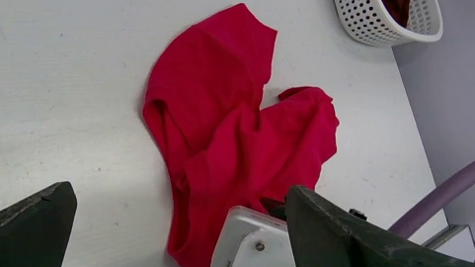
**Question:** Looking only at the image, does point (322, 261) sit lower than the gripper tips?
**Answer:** Yes.

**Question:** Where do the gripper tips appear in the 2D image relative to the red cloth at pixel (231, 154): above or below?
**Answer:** The gripper tips appear below the red cloth at pixel (231, 154) in the 2D image.

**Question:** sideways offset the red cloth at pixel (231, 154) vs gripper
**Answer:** 4.6 centimetres right, roughly.

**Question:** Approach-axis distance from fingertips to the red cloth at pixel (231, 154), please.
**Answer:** Roughly 17.7 centimetres.

